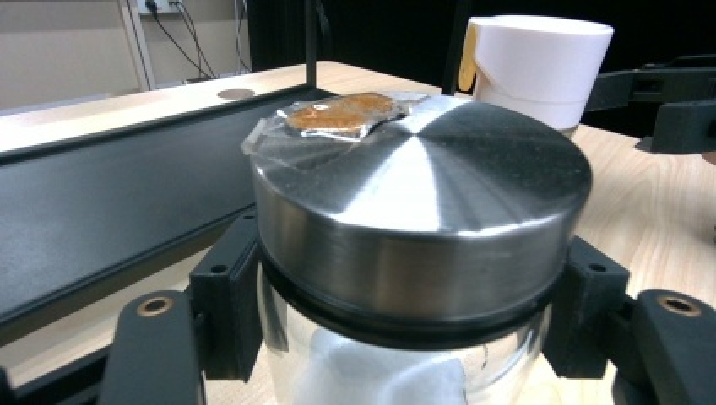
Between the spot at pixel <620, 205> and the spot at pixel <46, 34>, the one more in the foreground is the spot at pixel <620, 205>.
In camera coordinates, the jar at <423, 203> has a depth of 0.06 m.
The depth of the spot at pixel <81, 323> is 0.18 m.
